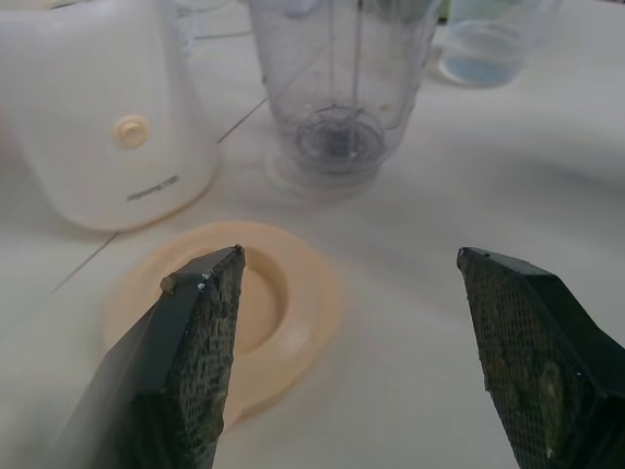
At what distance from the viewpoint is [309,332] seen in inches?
9.34

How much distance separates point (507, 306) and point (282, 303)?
185 millimetres

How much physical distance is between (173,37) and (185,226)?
133 mm

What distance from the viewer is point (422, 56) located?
0.28 m

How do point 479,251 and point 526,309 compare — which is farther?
point 479,251

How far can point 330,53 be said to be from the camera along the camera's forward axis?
24.7cm

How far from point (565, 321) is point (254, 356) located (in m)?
0.18

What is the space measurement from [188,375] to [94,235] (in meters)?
0.30

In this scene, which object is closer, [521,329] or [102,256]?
[521,329]

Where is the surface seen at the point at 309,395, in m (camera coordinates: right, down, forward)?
(-0.002, 0.087, 0.234)

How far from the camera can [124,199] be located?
0.983 ft

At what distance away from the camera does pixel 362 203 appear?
33.5cm

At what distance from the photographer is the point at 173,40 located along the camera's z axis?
285mm

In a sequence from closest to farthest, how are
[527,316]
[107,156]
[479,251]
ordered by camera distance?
1. [527,316]
2. [479,251]
3. [107,156]

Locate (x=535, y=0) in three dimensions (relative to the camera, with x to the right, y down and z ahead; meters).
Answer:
(0.208, -0.218, 0.393)

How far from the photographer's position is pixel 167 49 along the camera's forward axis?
0.910 ft

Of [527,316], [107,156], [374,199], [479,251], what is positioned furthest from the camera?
[374,199]

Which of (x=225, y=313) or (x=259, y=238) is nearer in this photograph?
(x=225, y=313)

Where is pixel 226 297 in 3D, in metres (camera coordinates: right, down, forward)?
(-0.017, 0.013, 0.087)

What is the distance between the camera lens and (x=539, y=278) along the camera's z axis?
7.5 centimetres

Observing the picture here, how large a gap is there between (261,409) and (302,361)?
0.116 feet

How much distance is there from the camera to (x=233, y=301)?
95mm
